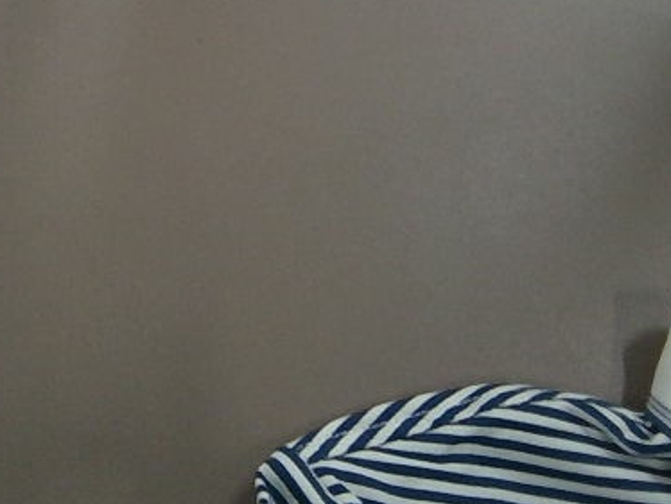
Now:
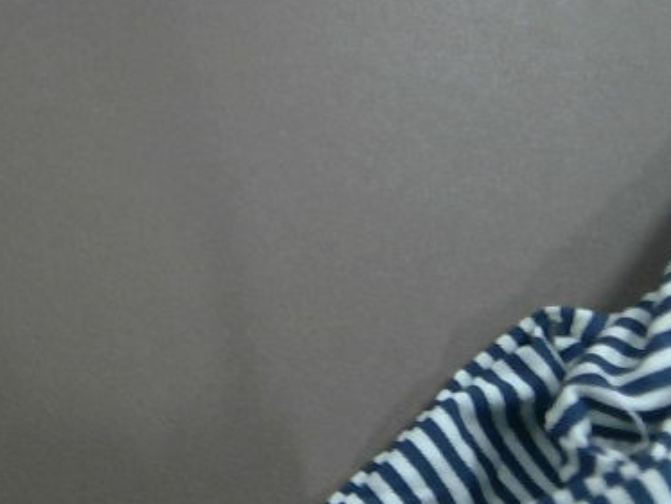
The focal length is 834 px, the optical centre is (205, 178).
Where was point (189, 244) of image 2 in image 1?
out of view
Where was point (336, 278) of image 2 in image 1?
out of view
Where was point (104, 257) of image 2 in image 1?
out of view
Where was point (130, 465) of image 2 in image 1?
out of view
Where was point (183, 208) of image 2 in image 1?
out of view
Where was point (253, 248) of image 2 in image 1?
out of view
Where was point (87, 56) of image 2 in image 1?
out of view
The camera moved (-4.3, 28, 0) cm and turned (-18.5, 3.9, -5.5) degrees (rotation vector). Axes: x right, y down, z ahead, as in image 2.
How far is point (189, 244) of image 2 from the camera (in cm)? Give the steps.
Match in image 1: out of view, so can't triangulate
Depth ≈ 18.1 cm
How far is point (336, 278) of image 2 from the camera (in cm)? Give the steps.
Match in image 1: out of view, so can't triangulate
Depth ≈ 18.4 cm
